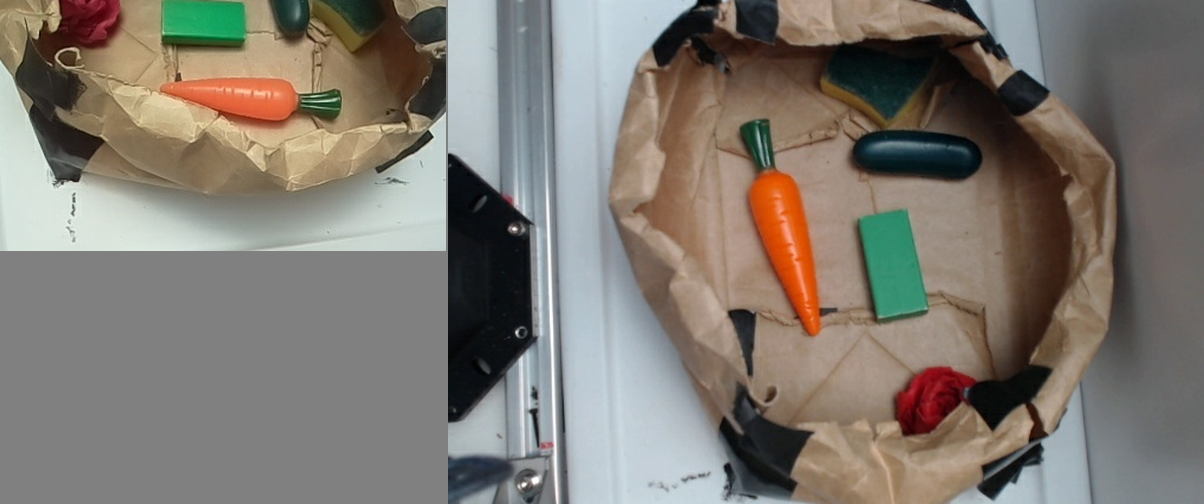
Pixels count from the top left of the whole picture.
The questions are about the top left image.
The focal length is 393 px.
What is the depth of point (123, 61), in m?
0.299
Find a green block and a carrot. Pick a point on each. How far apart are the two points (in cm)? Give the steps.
Green block: at (202, 23), depth: about 28.3 cm
Carrot: at (243, 98), depth: about 27.5 cm
Gap across the image: about 6.4 cm
Depth gap = 28.3 - 27.5 = 0.8 cm
Total distance = sqrt(gap across the image^2 + depth gap^2) = sqrt(6.4^2 + 0.8^2) = 6.4 cm
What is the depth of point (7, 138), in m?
0.289
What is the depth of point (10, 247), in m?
0.283
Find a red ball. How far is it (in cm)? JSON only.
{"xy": [86, 6], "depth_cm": 27.1}
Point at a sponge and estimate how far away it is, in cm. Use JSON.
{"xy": [352, 0], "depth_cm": 26.8}
